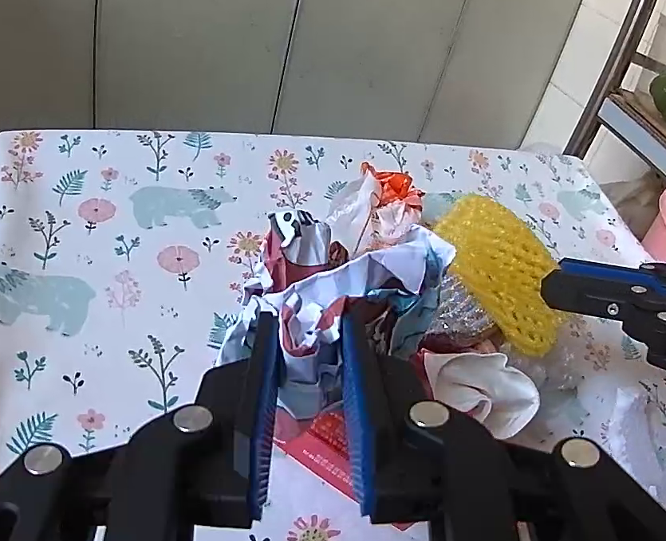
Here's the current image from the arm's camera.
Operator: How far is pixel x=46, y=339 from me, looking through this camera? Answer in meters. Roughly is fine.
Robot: About 0.20 m.
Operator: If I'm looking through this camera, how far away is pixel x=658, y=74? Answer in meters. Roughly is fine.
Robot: Somewhere near 0.59 m.
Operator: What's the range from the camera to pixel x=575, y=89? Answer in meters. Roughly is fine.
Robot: Estimated at 1.14 m.
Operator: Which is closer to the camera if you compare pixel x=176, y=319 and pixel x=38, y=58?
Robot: Pixel x=176, y=319 is in front.
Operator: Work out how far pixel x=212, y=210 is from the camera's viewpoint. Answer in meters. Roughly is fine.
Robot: Maybe 0.29 m.
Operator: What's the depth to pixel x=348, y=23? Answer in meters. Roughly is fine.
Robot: I'd say 0.93 m.
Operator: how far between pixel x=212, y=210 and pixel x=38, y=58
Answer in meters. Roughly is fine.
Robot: roughly 0.76 m
